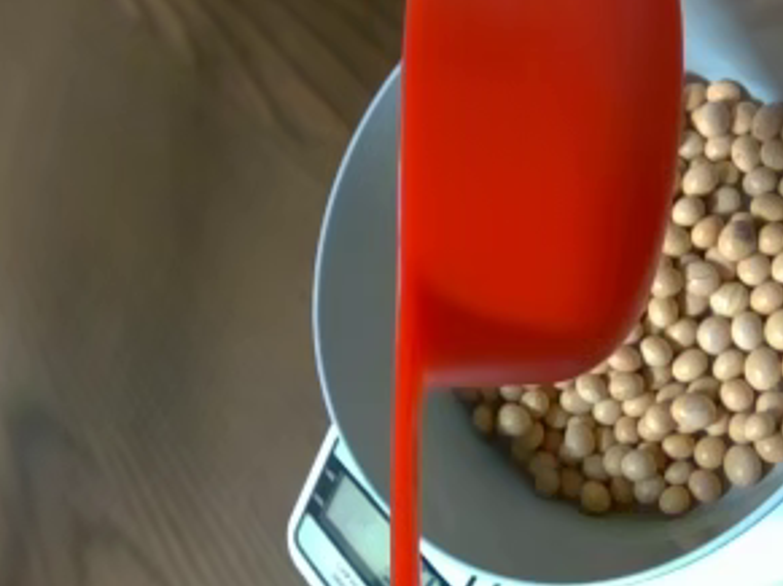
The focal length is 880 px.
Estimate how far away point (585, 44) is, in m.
0.089
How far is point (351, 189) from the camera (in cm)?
20.0
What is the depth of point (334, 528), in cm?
28.5
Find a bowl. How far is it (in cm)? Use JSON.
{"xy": [768, 38], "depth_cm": 16.3}
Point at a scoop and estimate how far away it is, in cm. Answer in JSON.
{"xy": [542, 57], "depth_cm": 8.8}
